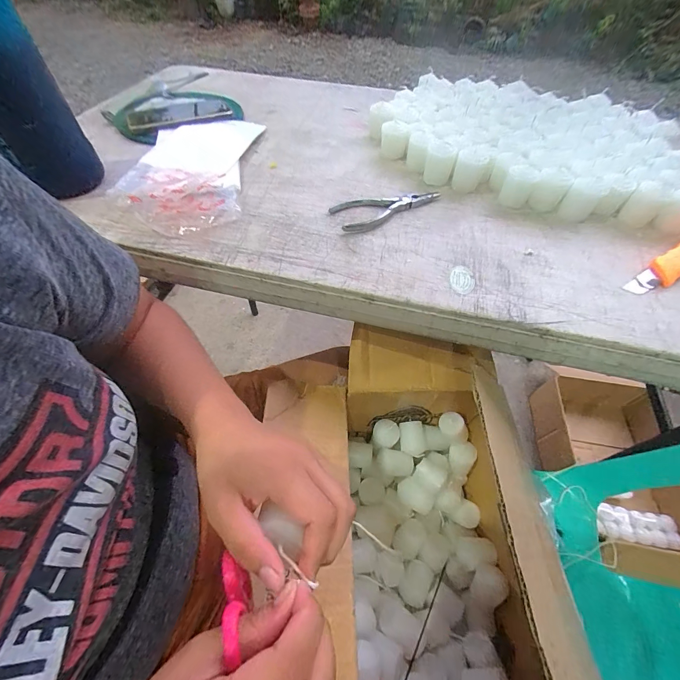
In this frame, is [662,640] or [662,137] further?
[662,137]

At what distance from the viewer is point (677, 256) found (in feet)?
1.224

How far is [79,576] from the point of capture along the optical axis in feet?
0.678

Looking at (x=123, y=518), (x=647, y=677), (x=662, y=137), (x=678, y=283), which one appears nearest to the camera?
(x=123, y=518)

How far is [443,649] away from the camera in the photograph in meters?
0.391

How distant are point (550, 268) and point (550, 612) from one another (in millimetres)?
324

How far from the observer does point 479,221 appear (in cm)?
42.1

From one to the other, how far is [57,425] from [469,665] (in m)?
0.490

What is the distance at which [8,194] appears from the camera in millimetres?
177

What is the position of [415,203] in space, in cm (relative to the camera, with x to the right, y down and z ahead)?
(9.7, -17.5, 42.4)

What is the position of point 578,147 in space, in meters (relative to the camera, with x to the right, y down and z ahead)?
(0.334, -0.270, 0.464)

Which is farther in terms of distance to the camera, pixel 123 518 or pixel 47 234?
pixel 123 518

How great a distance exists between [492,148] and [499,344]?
290 mm

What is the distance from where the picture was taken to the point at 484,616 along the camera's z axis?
1.336 ft

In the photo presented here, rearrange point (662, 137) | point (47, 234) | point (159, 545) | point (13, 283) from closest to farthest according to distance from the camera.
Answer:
point (13, 283) < point (47, 234) < point (159, 545) < point (662, 137)

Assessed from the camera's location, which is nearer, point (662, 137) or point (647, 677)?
point (647, 677)

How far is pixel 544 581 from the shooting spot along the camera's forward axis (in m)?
0.277

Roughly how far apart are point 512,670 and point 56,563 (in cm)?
45.9

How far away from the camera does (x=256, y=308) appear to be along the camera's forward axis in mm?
1265

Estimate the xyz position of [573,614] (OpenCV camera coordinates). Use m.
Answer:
(0.205, 0.241, 0.291)

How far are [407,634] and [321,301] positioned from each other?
15.30 inches

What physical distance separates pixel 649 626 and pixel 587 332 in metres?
0.416

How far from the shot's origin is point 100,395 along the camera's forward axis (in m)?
0.225
